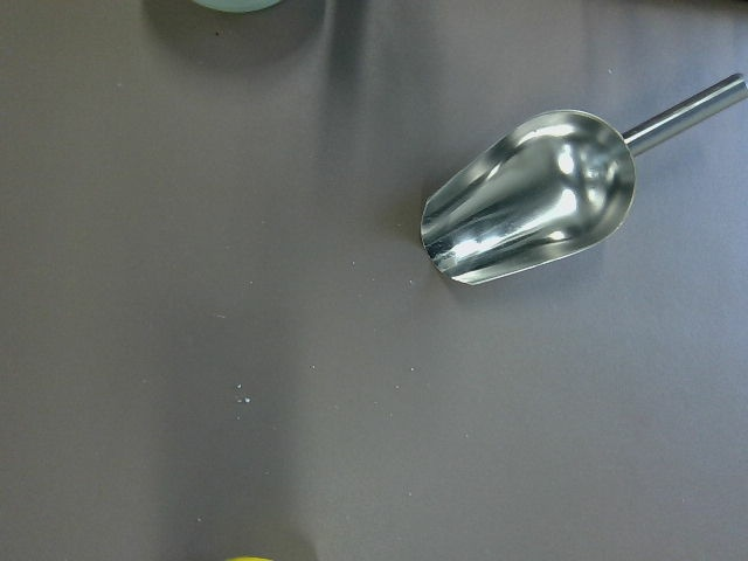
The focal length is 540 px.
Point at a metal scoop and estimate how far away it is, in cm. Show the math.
Pixel: (549, 192)
Edge pixels: (550, 112), (622, 220)
Span in pixels = √((622 - 550)² + (220 - 112)²) = 130 px
Real span ≈ 9.0 cm
Depth = focal length · real span / span in pixels = 540 · 9.0 / 130 = 37.4 cm
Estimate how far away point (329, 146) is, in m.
0.401
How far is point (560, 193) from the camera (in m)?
0.378
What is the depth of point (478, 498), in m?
0.384
